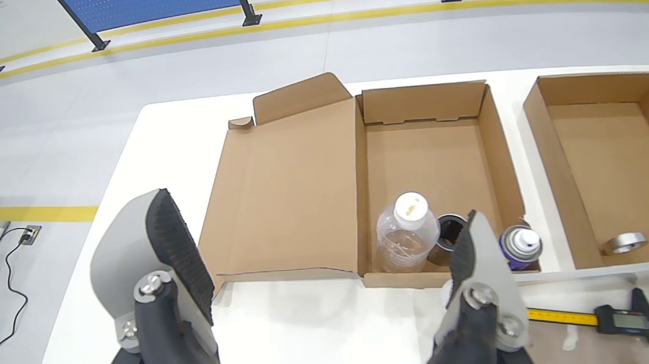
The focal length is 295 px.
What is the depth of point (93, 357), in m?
0.441
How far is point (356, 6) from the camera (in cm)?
213.0
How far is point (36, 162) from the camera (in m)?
1.846
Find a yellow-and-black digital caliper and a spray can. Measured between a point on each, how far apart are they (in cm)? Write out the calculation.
Yellow-and-black digital caliper: at (598, 317), depth ≈ 34.7 cm
Spray can: at (520, 245), depth ≈ 31.5 cm
Difference in the image plane ≈ 15.9 cm
Depth difference = 34.7 - 31.5 = 3.2 cm
Straight-line distance = √(difference in the image plane² + depth difference²) = √(15.9² + 3.2²) = 16.2 cm
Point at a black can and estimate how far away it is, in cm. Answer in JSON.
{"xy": [449, 233], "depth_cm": 38.0}
